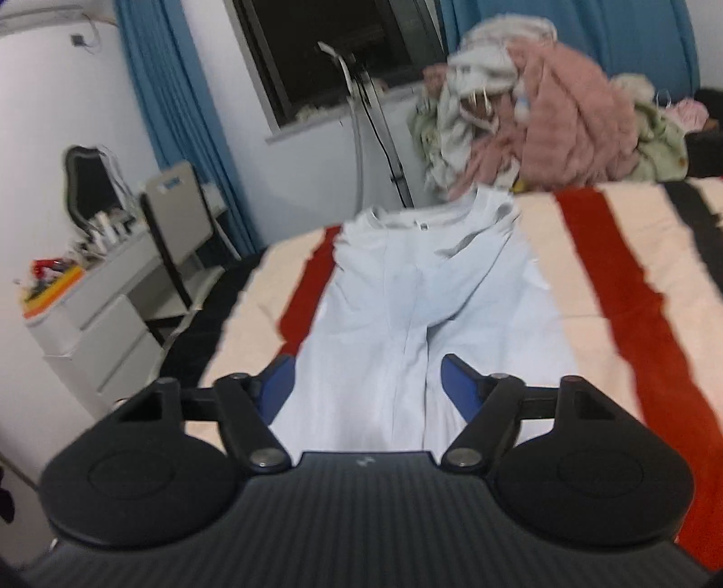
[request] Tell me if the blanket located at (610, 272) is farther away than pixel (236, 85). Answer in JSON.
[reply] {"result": false}
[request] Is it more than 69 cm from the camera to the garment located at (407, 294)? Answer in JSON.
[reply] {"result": false}
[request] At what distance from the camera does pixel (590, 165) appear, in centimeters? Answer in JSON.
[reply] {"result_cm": 80.8}
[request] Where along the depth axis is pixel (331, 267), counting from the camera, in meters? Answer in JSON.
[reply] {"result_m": 0.512}
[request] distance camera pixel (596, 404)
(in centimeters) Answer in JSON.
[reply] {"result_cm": 6.7}
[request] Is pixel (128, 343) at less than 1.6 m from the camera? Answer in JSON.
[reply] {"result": true}
